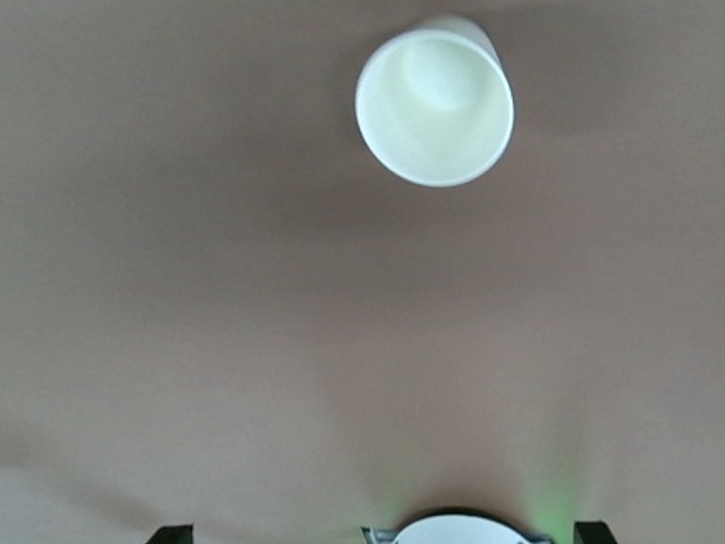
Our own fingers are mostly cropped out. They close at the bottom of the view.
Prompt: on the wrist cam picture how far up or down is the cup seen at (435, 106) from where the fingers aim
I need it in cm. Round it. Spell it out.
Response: fifteen centimetres up

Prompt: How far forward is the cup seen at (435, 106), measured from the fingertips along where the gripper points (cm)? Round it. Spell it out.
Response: twenty-four centimetres

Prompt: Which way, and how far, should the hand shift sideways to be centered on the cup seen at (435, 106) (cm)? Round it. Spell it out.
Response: two centimetres right

